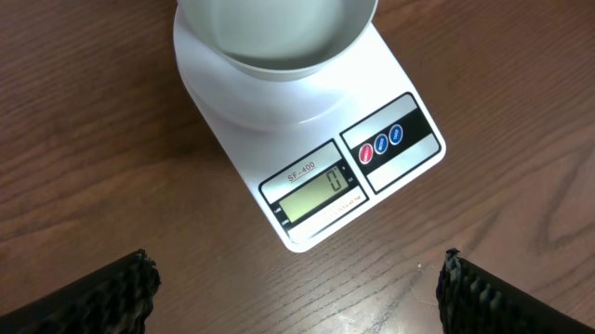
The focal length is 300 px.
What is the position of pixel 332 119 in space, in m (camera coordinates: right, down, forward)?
(0.025, -0.037, 0.230)

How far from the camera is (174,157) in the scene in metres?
0.24

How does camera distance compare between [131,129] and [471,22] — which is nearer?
[131,129]

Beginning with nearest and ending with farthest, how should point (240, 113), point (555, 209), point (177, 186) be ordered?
point (240, 113), point (177, 186), point (555, 209)

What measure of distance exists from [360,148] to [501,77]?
15.5 centimetres

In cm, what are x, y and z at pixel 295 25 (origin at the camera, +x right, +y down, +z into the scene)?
(-0.3, -10.2, 21.6)

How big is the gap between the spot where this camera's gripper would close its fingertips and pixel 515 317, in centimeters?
5.7

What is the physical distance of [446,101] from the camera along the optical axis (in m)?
0.26

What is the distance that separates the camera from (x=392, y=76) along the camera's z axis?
238 millimetres

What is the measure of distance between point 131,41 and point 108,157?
98mm

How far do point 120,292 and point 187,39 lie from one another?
0.18 meters

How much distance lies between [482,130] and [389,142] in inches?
3.71

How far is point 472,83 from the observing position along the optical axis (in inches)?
10.47

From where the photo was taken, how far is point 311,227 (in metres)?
0.23

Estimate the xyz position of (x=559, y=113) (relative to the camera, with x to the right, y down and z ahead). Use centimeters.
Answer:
(23.4, -4.9, 26.9)

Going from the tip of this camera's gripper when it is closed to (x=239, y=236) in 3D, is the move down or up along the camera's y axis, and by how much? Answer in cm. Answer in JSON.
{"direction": "down", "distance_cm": 2.0}

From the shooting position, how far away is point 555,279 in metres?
0.25

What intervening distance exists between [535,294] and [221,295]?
258mm

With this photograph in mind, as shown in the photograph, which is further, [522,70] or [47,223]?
[522,70]

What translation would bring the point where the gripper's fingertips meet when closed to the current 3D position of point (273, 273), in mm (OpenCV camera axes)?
(-19, 49, 140)

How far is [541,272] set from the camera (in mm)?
252

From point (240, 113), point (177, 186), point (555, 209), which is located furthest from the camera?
point (555, 209)

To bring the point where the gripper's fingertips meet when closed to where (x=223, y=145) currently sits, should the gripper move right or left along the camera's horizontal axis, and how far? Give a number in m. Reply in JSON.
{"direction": "left", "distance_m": 0.055}

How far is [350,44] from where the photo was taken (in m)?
0.17

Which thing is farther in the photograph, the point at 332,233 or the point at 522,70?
the point at 522,70

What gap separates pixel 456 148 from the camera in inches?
10.16
